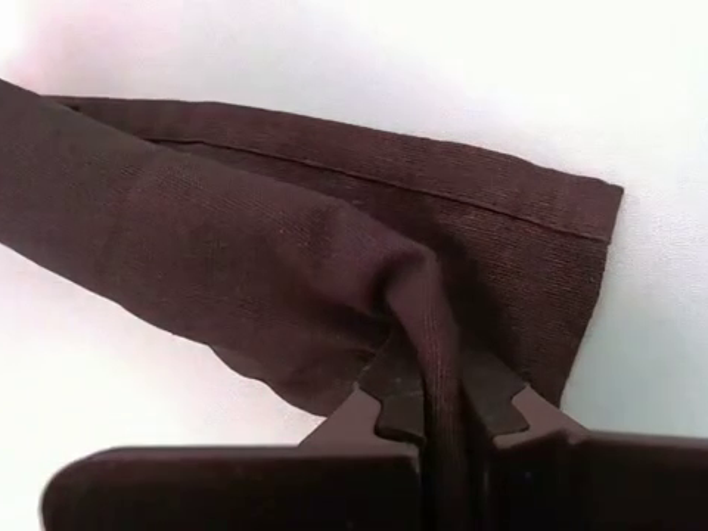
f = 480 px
[request] How big is the depth gap between the point at column 92, row 440 and the point at column 236, row 108?
[reply] 0.8 inches
[request] How far into the scene is the point at column 345, row 201, counting from the camera?
[reply] 4.8 inches
[request] Which is at less depth: the point at column 491, row 506 or the point at column 472, row 146?
[reply] The point at column 491, row 506
[request] How far away from the viewer does the point at column 409, row 84 sit?
[reply] 4.8 inches
[request] Guess how far the point at column 96, row 117 is from the lens.
[reply] 5.8 inches
